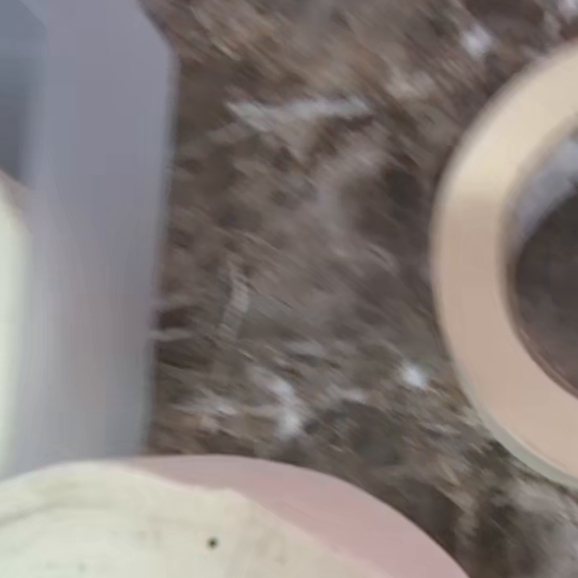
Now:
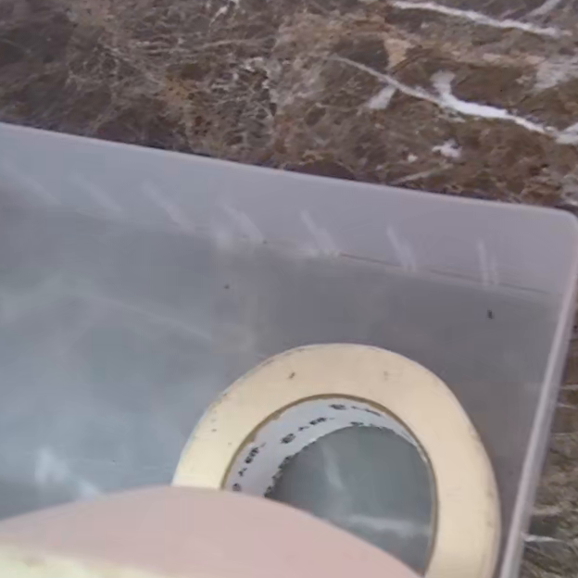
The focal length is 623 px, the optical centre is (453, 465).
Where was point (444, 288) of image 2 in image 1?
[16, 59]
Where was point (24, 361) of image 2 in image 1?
out of view
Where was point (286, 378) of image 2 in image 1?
out of view
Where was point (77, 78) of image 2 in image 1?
out of view
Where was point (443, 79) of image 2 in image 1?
out of view
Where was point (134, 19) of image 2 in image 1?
out of view
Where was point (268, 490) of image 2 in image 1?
out of view
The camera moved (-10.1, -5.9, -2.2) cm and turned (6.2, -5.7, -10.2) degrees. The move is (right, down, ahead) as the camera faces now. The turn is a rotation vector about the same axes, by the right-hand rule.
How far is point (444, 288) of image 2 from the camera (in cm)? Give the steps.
Match in image 1: (16, 59)
Lens distortion: small, but non-square pixels can throw off triangulation
Depth ≈ 26.4 cm
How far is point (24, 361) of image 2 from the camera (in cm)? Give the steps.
Match in image 1: out of view, so can't triangulate
Depth ≈ 29.1 cm
